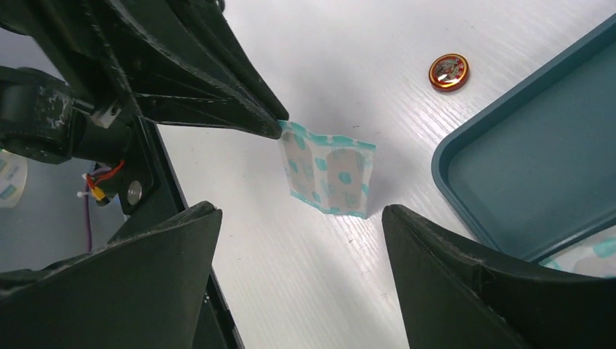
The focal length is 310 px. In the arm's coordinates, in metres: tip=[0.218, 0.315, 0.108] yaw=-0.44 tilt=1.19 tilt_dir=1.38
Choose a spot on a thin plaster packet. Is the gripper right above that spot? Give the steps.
Thin plaster packet: pixel (328, 171)
Where the gripper would land: (372, 226)
Offset right in the picture: about -0.004 m
Offset up in the picture: about 0.028 m
Picture right, in the arm's axes = (cos(yaw), sin(yaw)) = (cos(-0.44), sin(-0.44)) = (0.905, -0.426)
Picture up, in the arm's axes = (-sin(yaw), cos(yaw)) = (0.426, 0.905)
Move = offset right * picture right + offset up * picture up = -0.004 * (0.905, -0.426) + 0.028 * (0.426, 0.905) = (0.008, 0.027) m
New position = tip + move = (0.218, 0.315) + (0.008, 0.027) = (0.226, 0.342) m
Length of the move = sqrt(0.008^2 + 0.027^2) = 0.028 m
Lined up (within 0.02 m)? 0.028 >= 0.02, so no
